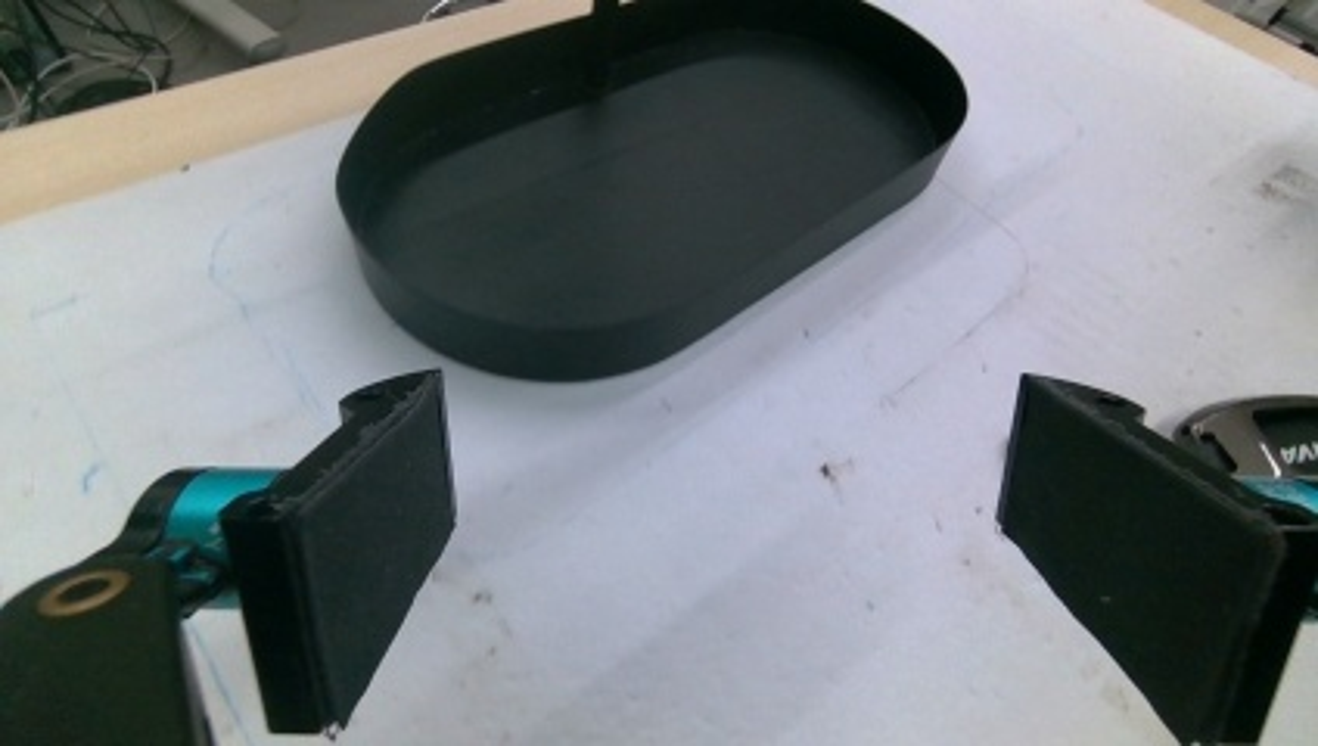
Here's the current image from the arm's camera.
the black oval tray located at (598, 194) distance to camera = 28.4 cm.
